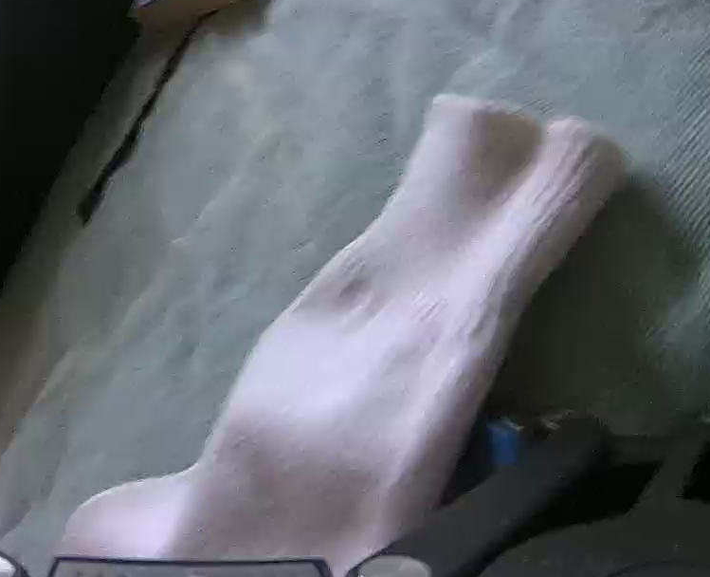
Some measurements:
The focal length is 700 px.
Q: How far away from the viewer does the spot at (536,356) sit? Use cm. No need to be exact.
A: 13 centimetres
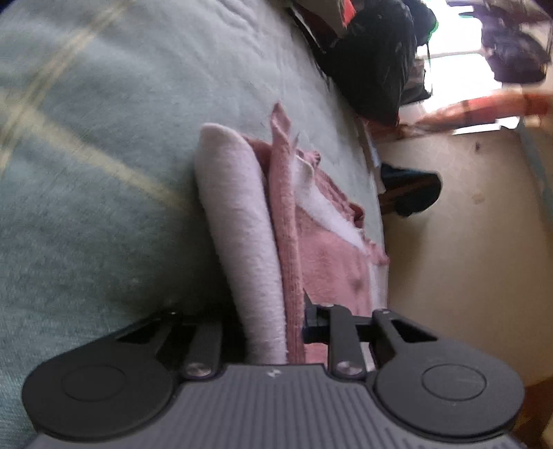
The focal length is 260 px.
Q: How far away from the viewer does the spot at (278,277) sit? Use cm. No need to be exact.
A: 9 centimetres
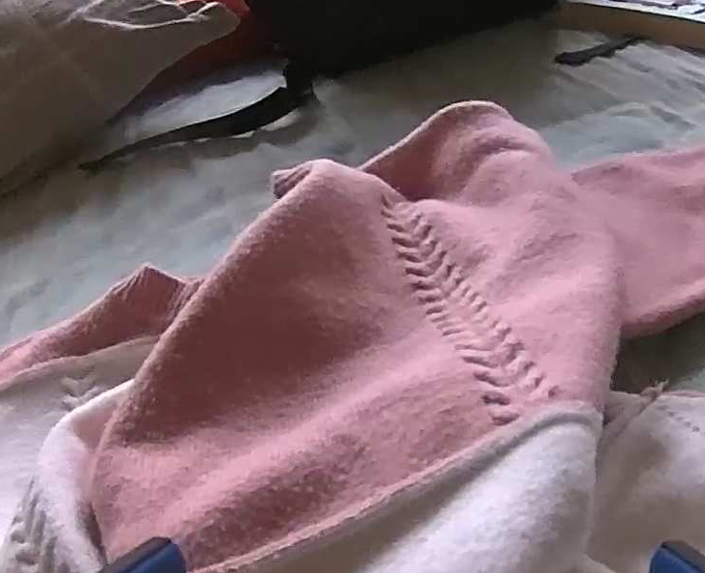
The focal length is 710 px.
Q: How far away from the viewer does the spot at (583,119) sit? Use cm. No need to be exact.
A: 50 centimetres
